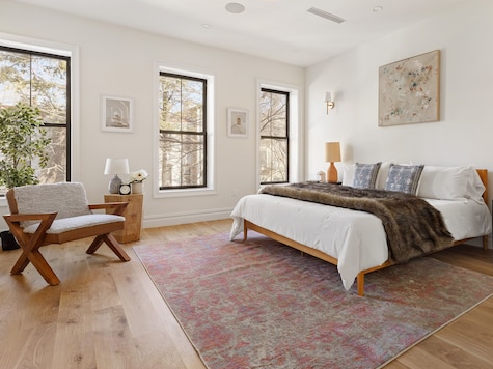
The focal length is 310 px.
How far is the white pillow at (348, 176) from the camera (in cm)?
437.3
